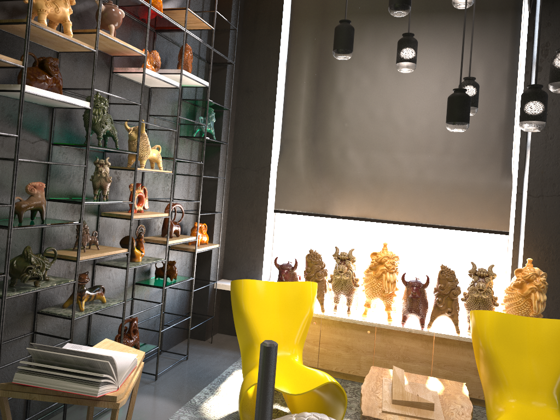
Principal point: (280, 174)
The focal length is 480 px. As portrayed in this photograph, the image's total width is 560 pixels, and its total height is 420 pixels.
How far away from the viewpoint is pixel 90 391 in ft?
6.88

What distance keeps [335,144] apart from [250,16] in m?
1.64

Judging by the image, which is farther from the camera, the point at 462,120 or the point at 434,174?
the point at 434,174

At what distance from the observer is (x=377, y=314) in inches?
165

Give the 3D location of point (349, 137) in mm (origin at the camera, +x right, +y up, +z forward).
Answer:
(676, 363, 4688)

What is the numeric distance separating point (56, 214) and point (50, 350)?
39.8 inches

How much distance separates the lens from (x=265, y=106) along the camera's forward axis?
196 inches

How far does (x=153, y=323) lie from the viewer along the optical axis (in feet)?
13.6

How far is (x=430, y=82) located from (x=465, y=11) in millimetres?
1860

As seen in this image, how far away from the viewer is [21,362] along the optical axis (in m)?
2.16

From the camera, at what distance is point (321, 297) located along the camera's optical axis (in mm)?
4080

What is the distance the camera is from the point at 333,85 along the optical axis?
15.6 ft

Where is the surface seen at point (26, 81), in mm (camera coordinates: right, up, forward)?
(-1305, 482, 2490)

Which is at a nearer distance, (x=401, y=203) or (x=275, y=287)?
(x=275, y=287)

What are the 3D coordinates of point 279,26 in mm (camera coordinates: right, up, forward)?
(-8, 1523, 4963)

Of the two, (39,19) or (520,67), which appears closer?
(39,19)

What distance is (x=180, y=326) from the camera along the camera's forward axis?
4.63 meters

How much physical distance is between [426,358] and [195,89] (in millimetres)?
3088

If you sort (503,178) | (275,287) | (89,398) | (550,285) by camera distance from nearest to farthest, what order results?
(89,398) → (275,287) → (550,285) → (503,178)

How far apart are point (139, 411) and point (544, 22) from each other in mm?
4326

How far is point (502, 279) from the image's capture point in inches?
177

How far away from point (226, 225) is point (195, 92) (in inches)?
55.0

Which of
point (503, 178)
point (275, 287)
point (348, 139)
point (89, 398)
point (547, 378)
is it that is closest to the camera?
point (89, 398)
